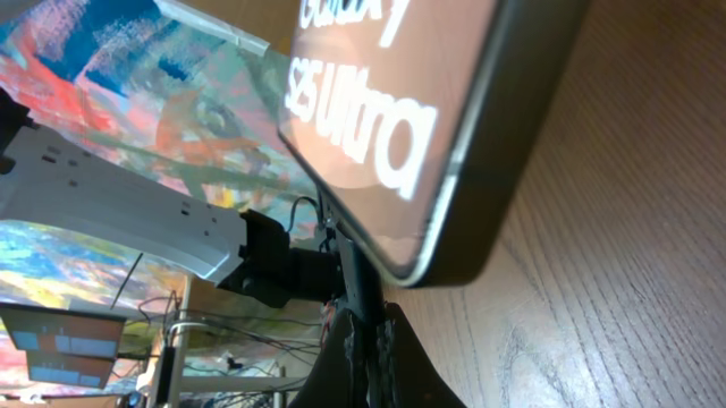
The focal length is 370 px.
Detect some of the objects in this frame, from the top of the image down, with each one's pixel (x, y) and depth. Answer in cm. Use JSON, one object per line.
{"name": "colorful abstract painting", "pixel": [166, 101], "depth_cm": 88.9}
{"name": "black monitor", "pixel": [30, 328], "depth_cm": 129.2}
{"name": "black monitor", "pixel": [74, 371], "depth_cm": 175.2}
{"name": "metal frame", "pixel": [179, 383], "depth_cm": 128.3}

